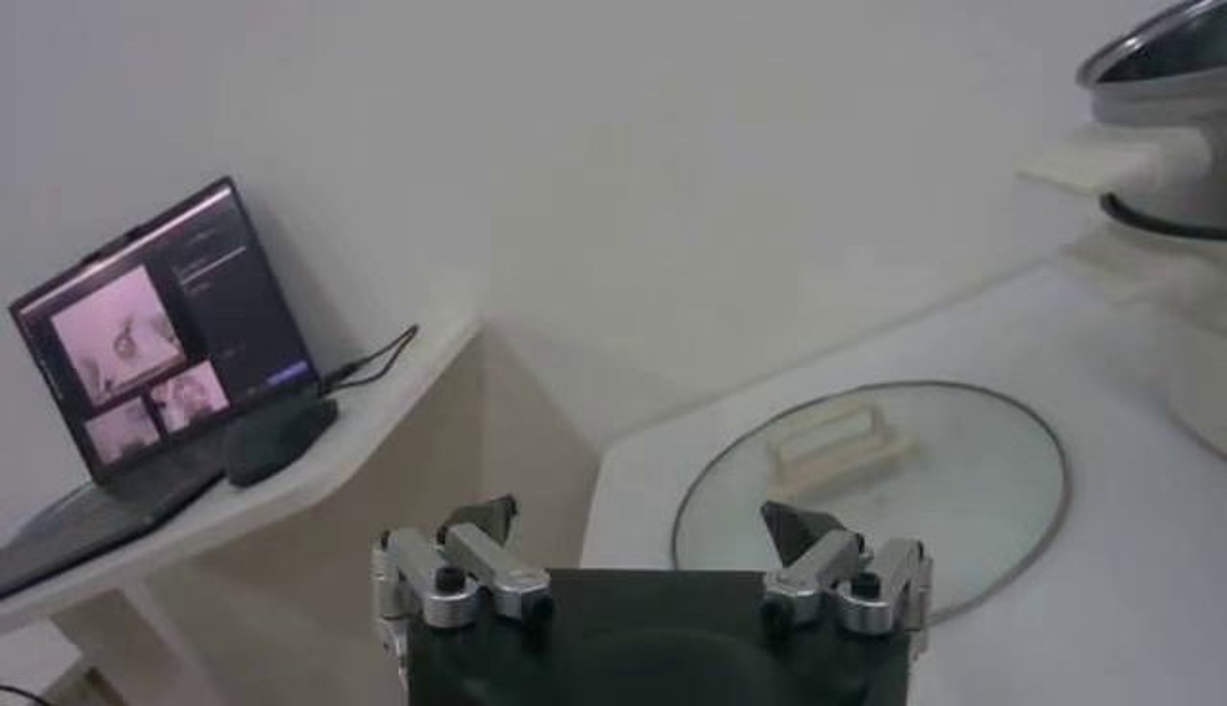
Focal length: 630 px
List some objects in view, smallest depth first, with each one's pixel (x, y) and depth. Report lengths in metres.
1. white cooking pot: [1155, 152], 0.272 m
2. black cable: [1111, 204], 0.342 m
3. glass pot lid: [974, 474], 0.421 m
4. black computer mouse: [257, 447], 0.458 m
5. black cable: [336, 380], 0.682 m
6. black laptop: [181, 327], 0.688 m

